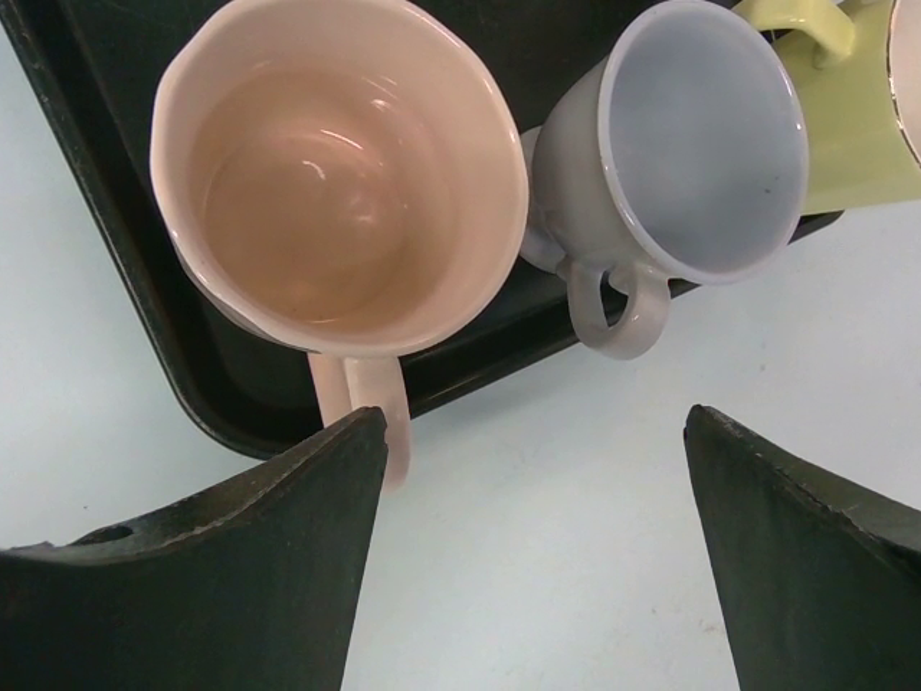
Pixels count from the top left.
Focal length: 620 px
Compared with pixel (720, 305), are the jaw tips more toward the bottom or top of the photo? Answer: The jaw tips are closer to the bottom edge than pixel (720, 305).
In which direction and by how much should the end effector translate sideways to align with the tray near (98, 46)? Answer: From here, 13.7 cm to the left.
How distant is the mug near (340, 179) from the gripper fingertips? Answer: About 13.1 cm.
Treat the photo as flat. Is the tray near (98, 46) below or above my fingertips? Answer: The tray near (98, 46) appears above the fingertips in the photo.
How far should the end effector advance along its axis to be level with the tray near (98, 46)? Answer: The tray near (98, 46) is 11.3 cm ahead.
